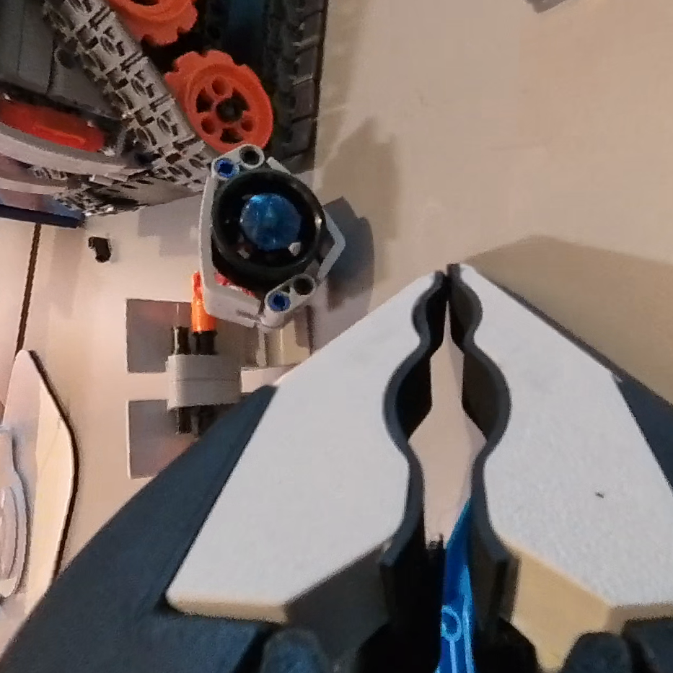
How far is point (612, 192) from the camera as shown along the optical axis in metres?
0.115

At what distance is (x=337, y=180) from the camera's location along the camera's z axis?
0.638 feet

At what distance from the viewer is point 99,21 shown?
176 millimetres

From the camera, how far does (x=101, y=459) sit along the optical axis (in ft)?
1.154

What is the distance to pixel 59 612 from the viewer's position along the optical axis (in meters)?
0.070

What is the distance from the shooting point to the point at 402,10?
174mm

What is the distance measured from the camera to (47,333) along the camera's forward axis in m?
0.452

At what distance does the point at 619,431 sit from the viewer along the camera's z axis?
0.079 metres
